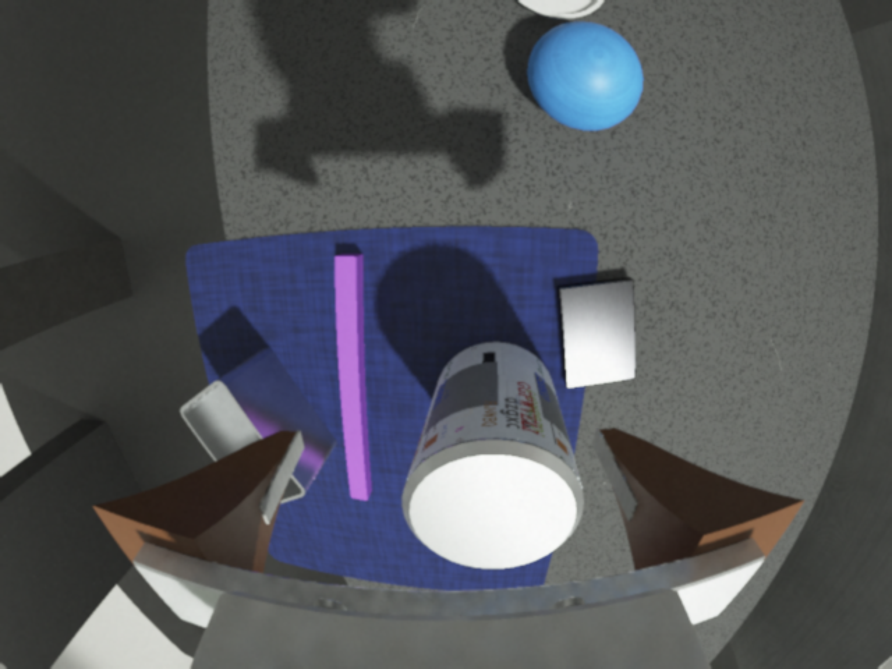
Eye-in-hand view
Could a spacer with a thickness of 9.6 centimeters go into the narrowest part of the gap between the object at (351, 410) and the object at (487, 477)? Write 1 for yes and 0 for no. 0
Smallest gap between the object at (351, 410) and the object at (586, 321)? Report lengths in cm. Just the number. 11.5
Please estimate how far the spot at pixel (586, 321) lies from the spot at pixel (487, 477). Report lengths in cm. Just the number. 11.9
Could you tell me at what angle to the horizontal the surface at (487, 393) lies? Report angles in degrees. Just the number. 90
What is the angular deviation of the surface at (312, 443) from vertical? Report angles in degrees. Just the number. 0
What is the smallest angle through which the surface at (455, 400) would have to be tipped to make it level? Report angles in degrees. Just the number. 90
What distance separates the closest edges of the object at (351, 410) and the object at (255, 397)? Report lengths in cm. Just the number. 1.2
